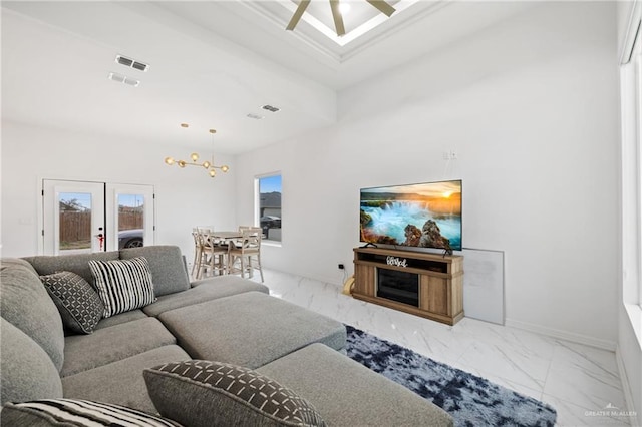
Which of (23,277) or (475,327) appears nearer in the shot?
(23,277)

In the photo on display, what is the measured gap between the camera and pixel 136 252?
243 centimetres

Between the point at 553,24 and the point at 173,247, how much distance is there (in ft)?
13.7

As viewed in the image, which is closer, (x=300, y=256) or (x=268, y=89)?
(x=268, y=89)

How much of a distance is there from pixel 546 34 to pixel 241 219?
21.0ft

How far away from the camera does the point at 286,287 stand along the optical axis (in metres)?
4.46

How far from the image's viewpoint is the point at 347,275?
4.41 meters

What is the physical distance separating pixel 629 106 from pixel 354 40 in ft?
8.58

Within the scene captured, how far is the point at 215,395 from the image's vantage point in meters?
0.63

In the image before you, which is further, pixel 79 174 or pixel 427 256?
pixel 79 174

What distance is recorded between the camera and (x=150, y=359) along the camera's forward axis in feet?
4.46

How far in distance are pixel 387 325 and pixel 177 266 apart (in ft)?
7.05

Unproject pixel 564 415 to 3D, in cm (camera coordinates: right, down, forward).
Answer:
(140, 116, 160)

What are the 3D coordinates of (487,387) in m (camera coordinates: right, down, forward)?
(1.09, 1.15, 1.83)

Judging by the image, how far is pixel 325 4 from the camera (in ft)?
9.34

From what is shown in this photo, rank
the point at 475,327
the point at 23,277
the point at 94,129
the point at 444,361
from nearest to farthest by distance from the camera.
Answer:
the point at 23,277 → the point at 444,361 → the point at 475,327 → the point at 94,129

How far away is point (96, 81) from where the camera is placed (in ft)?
10.7

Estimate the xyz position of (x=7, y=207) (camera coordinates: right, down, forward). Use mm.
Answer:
(-5050, -89, 4480)

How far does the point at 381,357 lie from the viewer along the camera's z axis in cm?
221

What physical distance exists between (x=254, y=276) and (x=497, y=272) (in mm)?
3912

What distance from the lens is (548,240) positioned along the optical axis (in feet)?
8.71

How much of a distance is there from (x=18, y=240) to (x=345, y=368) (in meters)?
6.06

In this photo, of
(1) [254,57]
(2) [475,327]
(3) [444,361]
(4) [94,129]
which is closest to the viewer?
(3) [444,361]
